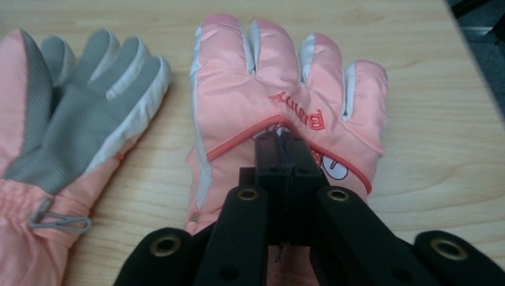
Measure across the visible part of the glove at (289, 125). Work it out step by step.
Real size ≈ 9.5 cm
Opposite edges: (194, 123), (382, 128)
Size in the image = √((382 - 194)² + (128 - 123)²) = 188 px
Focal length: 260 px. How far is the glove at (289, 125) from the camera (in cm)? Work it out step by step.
Depth = focal length · real size / size in the image = 260 · 9.5 / 188 = 13.1 cm
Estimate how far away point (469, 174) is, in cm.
16.2
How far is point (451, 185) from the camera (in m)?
0.16
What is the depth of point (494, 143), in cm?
17.1
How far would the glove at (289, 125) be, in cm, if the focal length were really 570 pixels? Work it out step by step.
Depth = focal length · real size / size in the image = 570 · 9.5 / 188 = 28.8 cm
